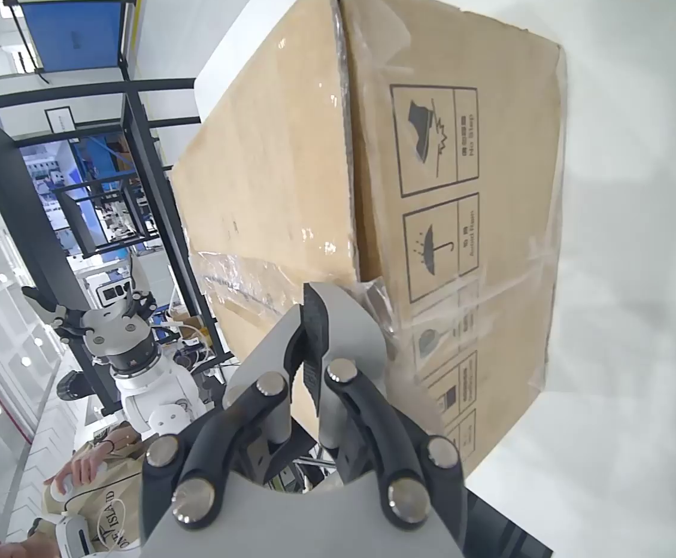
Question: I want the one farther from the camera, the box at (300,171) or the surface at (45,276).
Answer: Farther: the surface at (45,276)

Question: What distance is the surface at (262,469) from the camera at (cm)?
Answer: 7.7 centimetres, roughly.

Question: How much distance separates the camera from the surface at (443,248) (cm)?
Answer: The depth is 13.2 centimetres.

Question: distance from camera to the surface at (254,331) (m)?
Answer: Around 0.271 metres.

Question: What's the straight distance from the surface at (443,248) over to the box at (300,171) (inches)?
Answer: Close to 2.8 inches.

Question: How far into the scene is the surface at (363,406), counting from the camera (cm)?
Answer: It's 7.1 centimetres away.

